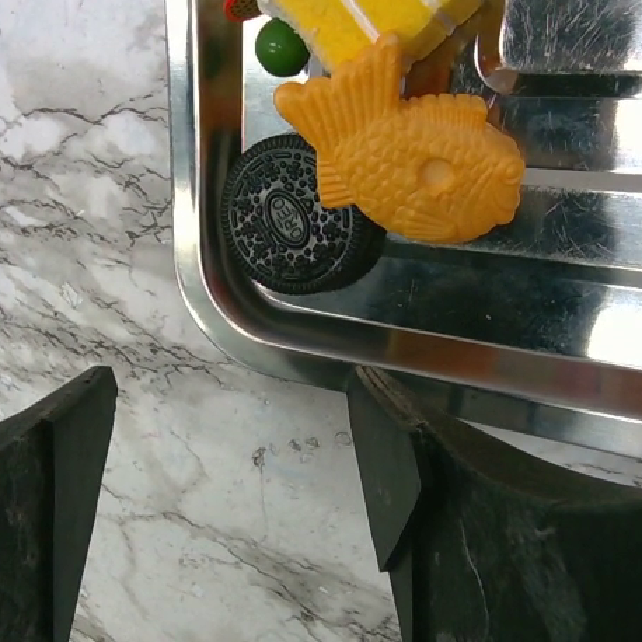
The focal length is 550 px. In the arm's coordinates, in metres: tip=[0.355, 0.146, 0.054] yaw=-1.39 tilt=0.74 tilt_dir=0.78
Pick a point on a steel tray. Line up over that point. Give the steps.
Steel tray: at (554, 327)
Where the gripper would land: (275, 342)
Error right in the picture ≈ 0.077 m
Error up in the picture ≈ 0.013 m
Picture right, in the arm's axes = (cos(yaw), sin(yaw)) = (cos(-1.39), sin(-1.39)) = (0.180, -0.984)
Picture up, in the arm's axes = (-sin(yaw), cos(yaw)) = (0.984, 0.180)
Move = error right * picture right + error up * picture up = 0.077 * (0.180, -0.984) + 0.013 * (0.984, 0.180) = (0.027, -0.073) m
Goal = tip + move = (0.355, 0.146) + (0.027, -0.073) = (0.382, 0.073) m
Distance to move = sqrt(0.027^2 + (-0.073)^2) = 0.078 m
Lined up before moving (within 0.02 m)? 0.078 >= 0.02, so no
